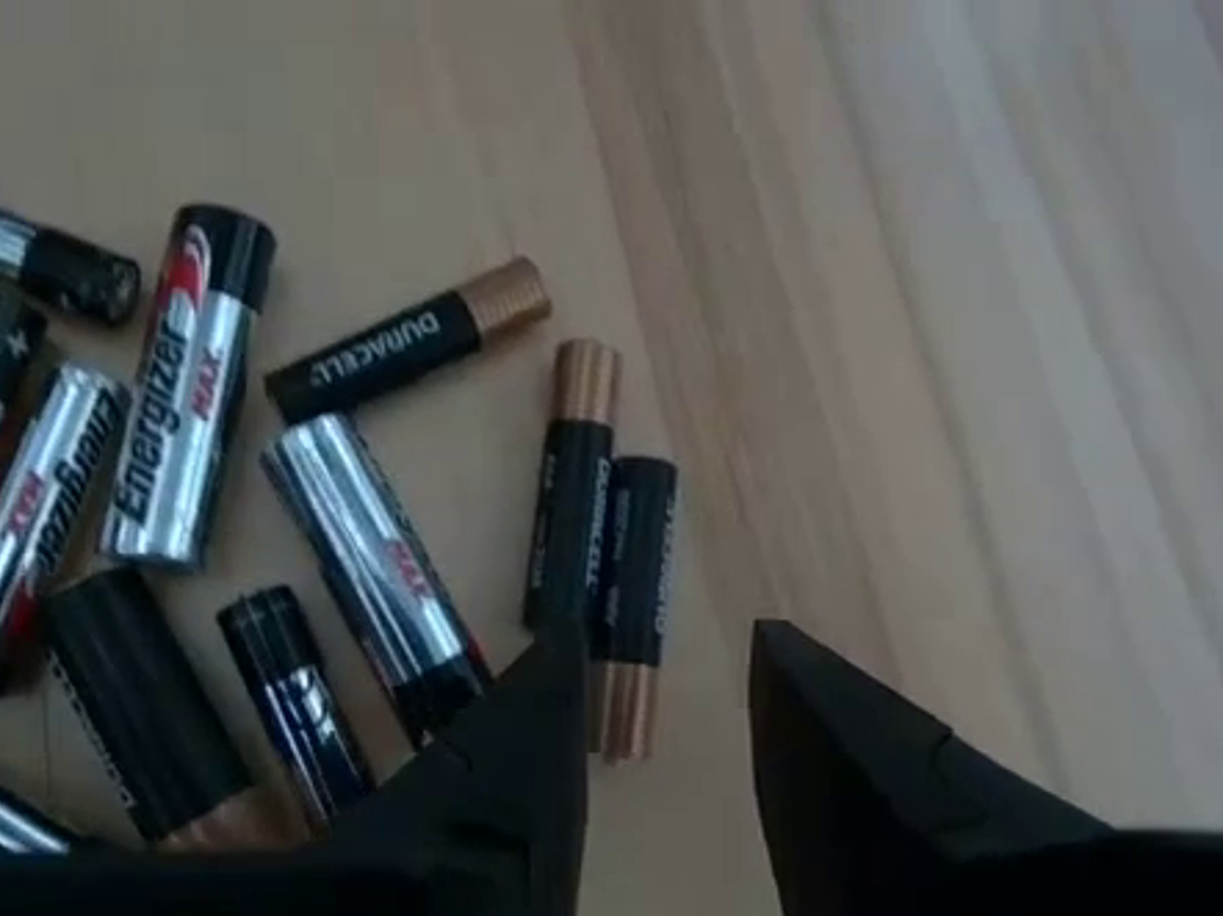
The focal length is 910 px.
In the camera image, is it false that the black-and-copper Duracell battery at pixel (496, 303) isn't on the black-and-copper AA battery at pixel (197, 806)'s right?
yes
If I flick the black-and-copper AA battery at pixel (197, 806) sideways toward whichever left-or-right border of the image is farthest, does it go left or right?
right
